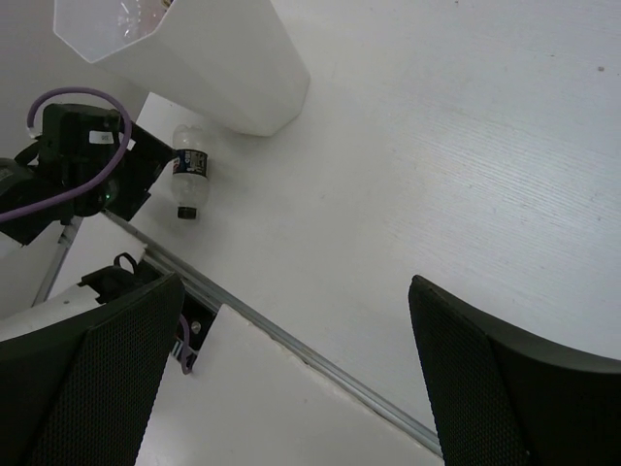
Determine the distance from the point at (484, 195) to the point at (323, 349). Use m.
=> Around 0.298 m.
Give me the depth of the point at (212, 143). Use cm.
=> 67.5 cm from the camera.
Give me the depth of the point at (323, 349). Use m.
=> Approximately 0.538 m.
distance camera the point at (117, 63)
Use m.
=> I'd estimate 0.371 m.
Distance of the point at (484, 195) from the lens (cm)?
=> It's about 47.9 cm away.
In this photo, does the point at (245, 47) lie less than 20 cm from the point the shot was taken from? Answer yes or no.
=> No
